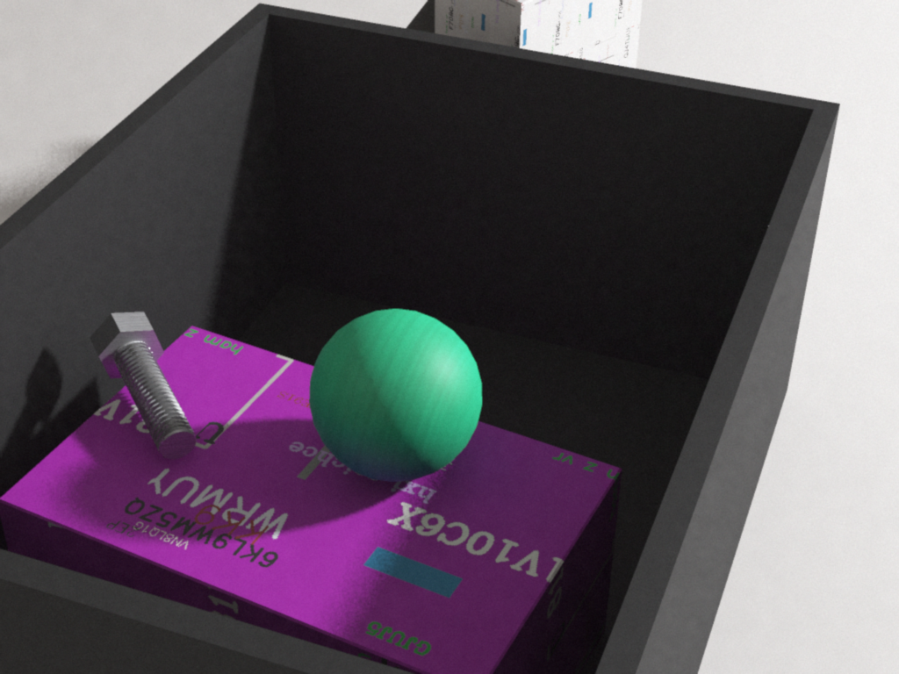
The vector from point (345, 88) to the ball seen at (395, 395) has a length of 27.8 centimeters.
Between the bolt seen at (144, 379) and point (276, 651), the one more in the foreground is point (276, 651).
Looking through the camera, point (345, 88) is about 77.8 centimeters away.
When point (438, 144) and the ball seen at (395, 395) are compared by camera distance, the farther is point (438, 144).
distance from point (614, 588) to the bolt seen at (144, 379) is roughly 23.0 centimeters
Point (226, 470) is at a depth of 59.4 centimeters.
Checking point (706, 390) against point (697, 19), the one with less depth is point (706, 390).
